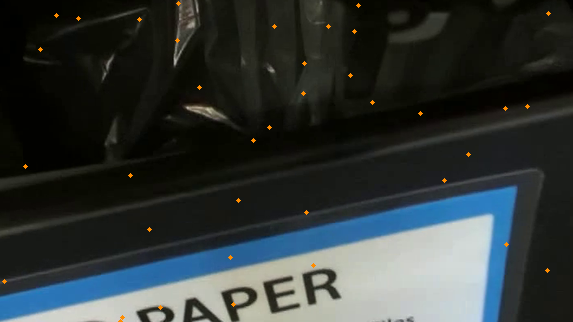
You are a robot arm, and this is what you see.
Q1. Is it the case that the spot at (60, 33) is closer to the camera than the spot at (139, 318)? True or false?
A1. false

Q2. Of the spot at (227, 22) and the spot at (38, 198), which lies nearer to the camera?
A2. The spot at (38, 198), I think.

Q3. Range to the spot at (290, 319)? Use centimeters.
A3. It's 21.3 cm away.

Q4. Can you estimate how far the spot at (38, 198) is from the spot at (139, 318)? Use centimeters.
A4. Around 5.4 cm, point to point.

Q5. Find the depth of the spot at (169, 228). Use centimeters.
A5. It's 17.8 cm away.

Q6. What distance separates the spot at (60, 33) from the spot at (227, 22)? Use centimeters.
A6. About 14.6 cm.

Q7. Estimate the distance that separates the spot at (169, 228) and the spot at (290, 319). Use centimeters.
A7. Looks like 6.2 cm.

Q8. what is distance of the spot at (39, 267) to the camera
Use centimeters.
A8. About 18.0 cm.

